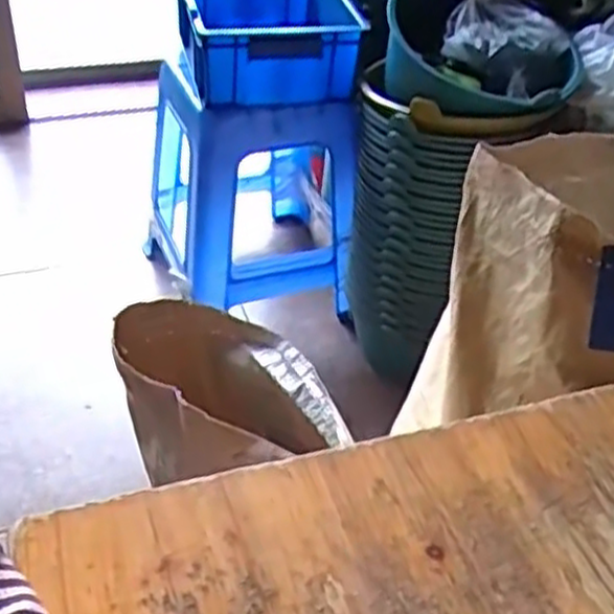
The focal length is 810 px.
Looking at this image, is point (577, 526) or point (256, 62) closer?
point (577, 526)

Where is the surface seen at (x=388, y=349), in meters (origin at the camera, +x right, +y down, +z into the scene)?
(0.146, 0.077, 1.458)

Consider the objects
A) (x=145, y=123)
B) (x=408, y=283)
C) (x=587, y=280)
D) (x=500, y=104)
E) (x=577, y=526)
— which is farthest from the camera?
(x=145, y=123)

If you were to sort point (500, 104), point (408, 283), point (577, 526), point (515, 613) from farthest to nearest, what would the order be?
point (408, 283) > point (500, 104) > point (577, 526) > point (515, 613)

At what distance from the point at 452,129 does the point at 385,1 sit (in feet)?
0.741

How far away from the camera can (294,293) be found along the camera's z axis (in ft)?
5.199

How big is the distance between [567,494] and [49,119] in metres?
1.972

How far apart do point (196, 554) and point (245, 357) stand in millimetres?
398

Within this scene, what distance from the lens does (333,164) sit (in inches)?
59.25

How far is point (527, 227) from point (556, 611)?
0.437 m

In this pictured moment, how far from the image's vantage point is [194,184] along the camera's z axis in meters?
1.473

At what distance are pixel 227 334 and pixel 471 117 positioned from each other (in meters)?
0.608

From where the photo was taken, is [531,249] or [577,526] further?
[531,249]

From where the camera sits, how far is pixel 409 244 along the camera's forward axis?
1.266 metres

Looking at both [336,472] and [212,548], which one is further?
[336,472]

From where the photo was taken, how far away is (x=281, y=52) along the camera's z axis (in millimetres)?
1291

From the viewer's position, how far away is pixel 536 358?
732 mm

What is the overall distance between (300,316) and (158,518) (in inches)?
49.47

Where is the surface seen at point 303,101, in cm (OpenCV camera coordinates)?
(-0.5, -33.7, 135.0)

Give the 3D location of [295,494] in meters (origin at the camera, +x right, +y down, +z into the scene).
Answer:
(-0.005, 0.085, 0.366)

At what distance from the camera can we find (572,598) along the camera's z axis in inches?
13.22

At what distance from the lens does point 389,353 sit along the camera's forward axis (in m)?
1.465

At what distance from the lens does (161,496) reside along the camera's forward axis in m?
0.363
